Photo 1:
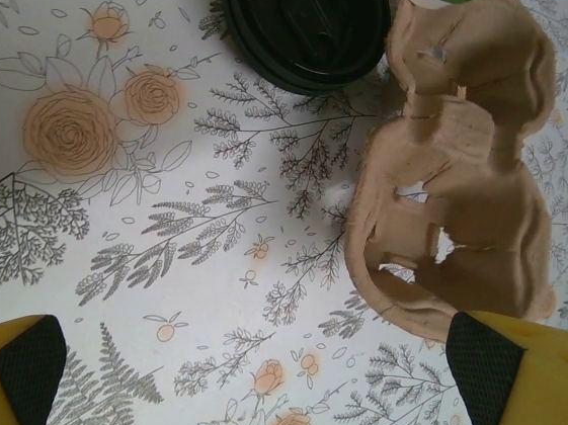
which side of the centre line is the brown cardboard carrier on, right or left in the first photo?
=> Right.
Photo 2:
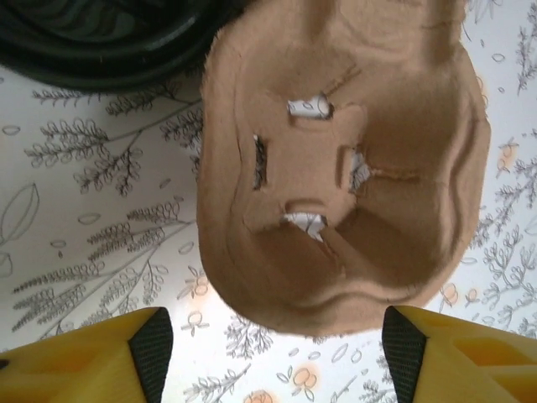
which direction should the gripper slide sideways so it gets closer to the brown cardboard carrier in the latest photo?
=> Right.
